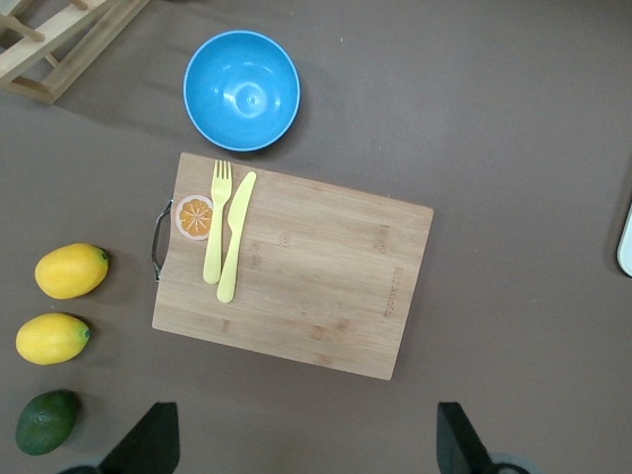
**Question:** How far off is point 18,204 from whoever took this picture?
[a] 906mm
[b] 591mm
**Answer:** [b]

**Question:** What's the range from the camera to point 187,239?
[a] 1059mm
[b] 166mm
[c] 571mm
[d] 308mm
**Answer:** [c]

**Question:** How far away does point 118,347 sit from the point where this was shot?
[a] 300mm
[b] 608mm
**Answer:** [b]

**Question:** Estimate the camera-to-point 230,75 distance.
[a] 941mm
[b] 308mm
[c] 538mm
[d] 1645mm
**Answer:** [c]

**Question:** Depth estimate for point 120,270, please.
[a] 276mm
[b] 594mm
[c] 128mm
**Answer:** [b]

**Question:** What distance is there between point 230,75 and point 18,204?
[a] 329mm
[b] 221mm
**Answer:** [a]

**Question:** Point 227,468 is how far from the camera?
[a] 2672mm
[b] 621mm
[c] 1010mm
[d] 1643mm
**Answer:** [b]

